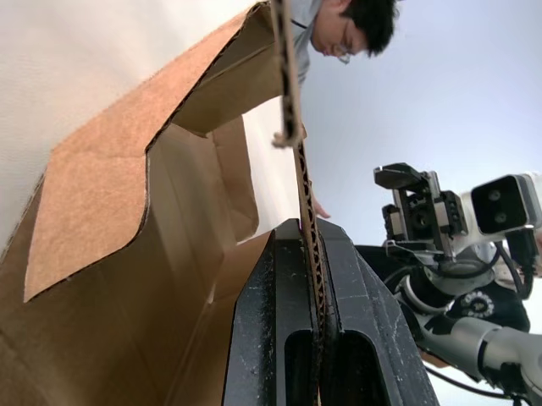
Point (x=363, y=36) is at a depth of 906 millimetres.
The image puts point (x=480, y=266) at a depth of 319 millimetres.
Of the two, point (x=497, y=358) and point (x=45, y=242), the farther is point (x=497, y=358).
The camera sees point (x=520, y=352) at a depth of 338 millimetres.
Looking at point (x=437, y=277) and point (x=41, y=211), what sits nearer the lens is point (x=41, y=211).
